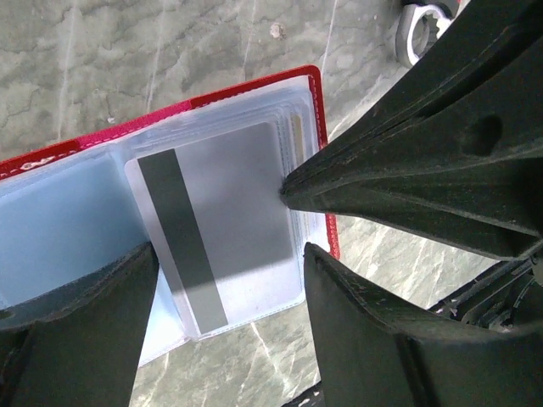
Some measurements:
* **point column 279, row 159 depth value:** 14.3 centimetres.
* **point column 29, row 317 depth from viewpoint:** 7.0 centimetres.
* **distance from camera to point column 364, row 242:** 22.9 centimetres.
* **camera-to-point column 2, row 42 distance:** 10.2 centimetres.
